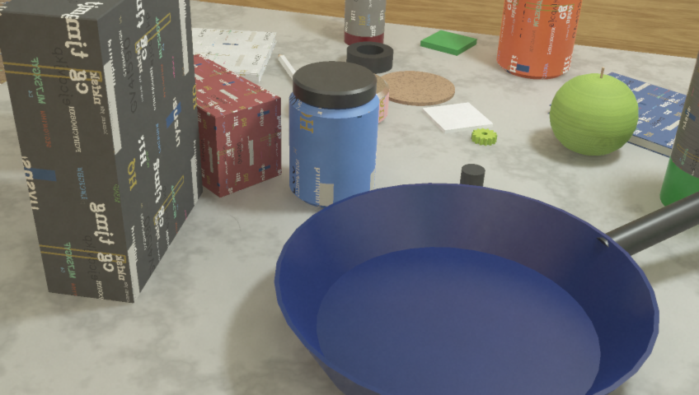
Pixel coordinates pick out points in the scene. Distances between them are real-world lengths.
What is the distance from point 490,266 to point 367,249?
9.2 centimetres

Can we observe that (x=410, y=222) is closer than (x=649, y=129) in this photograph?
Yes

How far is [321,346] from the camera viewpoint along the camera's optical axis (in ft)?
1.678

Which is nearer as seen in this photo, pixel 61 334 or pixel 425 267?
pixel 61 334

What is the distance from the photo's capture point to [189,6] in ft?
1.941

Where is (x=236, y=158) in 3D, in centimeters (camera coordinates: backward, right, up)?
(-66.4, -9.3, 3.2)

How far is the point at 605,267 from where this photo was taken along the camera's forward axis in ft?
1.802

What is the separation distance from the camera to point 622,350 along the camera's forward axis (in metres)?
0.490

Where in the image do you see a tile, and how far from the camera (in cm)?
(457, 118), 81.3 cm

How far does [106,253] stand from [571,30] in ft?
1.943

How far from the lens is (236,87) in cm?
68.2

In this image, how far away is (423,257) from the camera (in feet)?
1.968

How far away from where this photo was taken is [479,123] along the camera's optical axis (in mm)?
803

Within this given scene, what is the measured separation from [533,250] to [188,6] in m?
0.311

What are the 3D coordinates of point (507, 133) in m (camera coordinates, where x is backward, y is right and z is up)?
(-0.795, 0.156, 0.063)

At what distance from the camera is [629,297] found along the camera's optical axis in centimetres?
52.0

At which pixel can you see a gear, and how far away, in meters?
(484, 137), 0.770 meters

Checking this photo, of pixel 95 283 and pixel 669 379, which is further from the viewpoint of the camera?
pixel 95 283

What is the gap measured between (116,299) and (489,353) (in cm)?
25.2

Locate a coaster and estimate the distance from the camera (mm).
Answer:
(418,88), 874 mm
